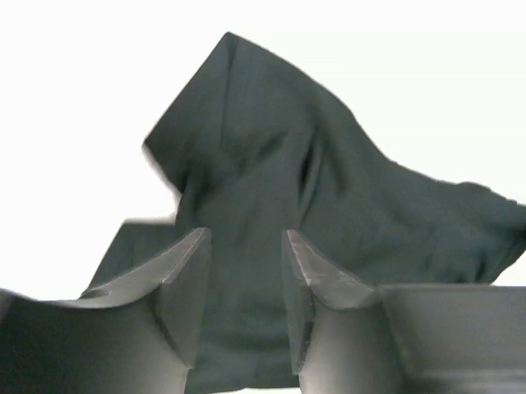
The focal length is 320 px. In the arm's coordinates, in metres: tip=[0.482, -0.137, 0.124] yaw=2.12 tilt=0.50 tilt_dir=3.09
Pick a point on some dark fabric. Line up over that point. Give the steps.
Dark fabric: pixel (265, 155)
Spot straight below the gripper: (207, 159)
Gap right in the picture ≈ 0.045 m
Gap up in the picture ≈ -0.002 m
Picture right, in the arm's axes = (cos(yaw), sin(yaw)) = (cos(2.12), sin(2.12)) = (-0.522, 0.853)
Picture up, in the arm's axes = (-sin(yaw), cos(yaw)) = (-0.853, -0.522)
Move = gap right * picture right + gap up * picture up = 0.045 * (-0.522, 0.853) + (-0.002) * (-0.853, -0.522) = (-0.022, 0.039) m
Target = tip + move = (0.482, -0.137) + (-0.022, 0.039) = (0.460, -0.098) m
Length of the move = sqrt((-0.022)^2 + 0.039^2) = 0.045 m
Lined up before the move (within 0.02 m)? 0.045 >= 0.02, so no
